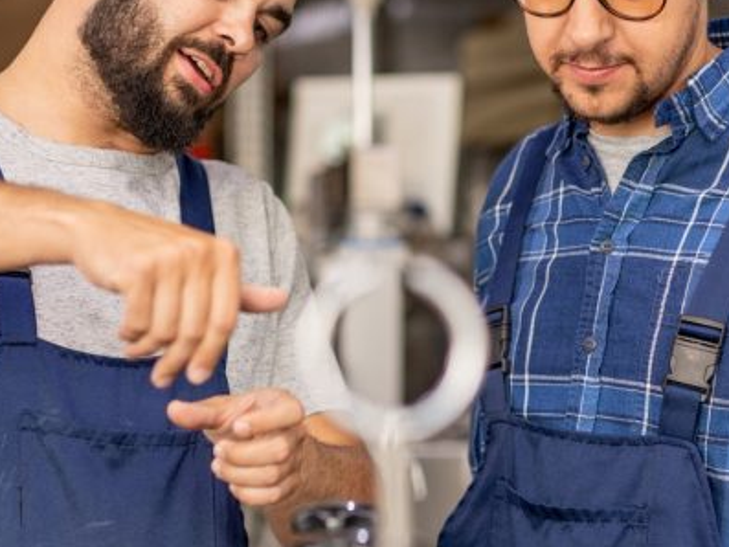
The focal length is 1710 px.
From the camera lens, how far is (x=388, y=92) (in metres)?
3.72

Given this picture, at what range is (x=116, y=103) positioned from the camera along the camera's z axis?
1623 mm

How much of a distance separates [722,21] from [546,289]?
1.06ft

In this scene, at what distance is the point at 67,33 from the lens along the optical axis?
5.39ft

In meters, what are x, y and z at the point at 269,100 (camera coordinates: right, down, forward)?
(-0.26, -0.47, 4.72)

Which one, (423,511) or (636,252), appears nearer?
(636,252)

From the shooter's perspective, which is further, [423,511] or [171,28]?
[423,511]

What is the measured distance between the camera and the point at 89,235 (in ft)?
3.88

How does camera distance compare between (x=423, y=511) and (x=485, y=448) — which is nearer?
(x=485, y=448)

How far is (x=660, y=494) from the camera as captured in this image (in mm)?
1374

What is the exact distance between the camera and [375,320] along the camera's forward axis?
3.02 m

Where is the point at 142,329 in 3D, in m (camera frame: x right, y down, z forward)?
(-0.15, 0.04, 1.14)

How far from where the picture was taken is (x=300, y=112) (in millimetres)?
3922

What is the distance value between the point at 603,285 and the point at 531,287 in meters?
0.11

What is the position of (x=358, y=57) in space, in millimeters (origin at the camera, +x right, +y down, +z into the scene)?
(-8, -347, 2774)

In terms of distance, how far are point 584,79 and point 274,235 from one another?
0.41 meters

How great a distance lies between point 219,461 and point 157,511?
0.11m

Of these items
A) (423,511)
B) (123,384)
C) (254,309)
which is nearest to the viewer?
(254,309)

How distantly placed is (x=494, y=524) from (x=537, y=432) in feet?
0.32

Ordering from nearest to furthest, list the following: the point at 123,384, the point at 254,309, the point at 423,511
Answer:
1. the point at 254,309
2. the point at 123,384
3. the point at 423,511

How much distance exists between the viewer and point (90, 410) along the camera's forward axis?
1.46 metres

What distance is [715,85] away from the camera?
1498mm

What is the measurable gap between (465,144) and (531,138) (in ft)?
11.0
